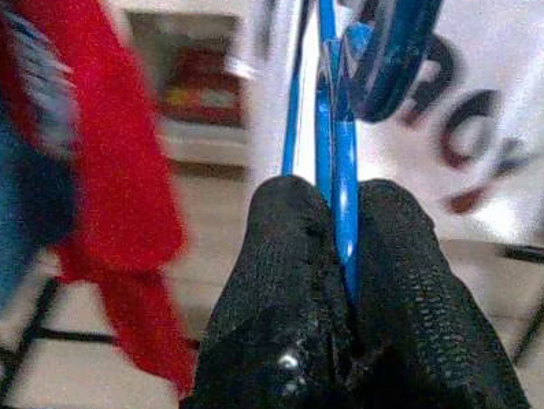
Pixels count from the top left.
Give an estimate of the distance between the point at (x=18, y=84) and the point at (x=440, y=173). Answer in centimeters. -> 36.9
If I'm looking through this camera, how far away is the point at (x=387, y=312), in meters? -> 0.067
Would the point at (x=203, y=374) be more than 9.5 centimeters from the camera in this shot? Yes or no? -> No
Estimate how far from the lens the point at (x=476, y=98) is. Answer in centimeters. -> 44.2
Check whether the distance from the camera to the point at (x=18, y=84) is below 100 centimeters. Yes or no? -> Yes
